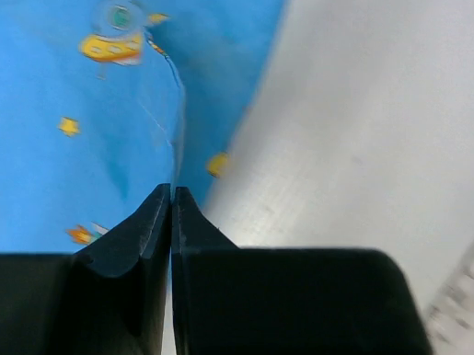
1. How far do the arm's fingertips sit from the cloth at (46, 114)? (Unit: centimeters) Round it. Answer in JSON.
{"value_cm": 12}
